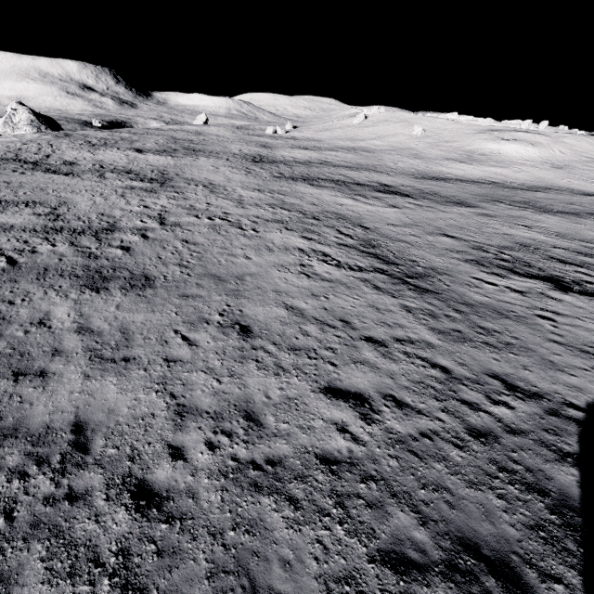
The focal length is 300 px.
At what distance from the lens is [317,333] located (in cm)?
1144

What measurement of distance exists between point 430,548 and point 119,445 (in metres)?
7.03

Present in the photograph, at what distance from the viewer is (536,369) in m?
10.4

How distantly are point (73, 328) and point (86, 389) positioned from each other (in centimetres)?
342

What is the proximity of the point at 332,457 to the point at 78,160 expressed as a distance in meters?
47.8

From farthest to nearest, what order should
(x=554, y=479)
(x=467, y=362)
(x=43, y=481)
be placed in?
(x=467, y=362) > (x=554, y=479) > (x=43, y=481)

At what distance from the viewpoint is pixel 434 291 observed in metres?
15.1

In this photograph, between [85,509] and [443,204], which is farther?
[443,204]

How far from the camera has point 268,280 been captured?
14820mm

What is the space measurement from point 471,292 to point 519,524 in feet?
37.3

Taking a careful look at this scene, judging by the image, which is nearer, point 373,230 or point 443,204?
point 373,230

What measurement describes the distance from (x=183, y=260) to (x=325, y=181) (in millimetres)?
27898

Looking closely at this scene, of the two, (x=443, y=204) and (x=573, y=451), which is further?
(x=443, y=204)

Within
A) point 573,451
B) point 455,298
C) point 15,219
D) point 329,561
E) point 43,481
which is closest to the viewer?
point 329,561

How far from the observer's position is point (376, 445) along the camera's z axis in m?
7.54

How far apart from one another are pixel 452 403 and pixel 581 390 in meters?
4.68

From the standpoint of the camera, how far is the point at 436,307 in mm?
13797

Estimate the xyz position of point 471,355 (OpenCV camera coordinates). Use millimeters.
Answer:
(6429, 2132, 10914)

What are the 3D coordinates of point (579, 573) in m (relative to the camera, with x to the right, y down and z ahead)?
(5.10, 4.99, 5.36)

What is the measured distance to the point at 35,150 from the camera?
41375mm

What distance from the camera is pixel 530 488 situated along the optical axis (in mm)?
6703

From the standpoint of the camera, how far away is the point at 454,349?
36.5 feet

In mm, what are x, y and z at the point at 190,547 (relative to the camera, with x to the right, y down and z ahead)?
(-1955, 4602, 5465)
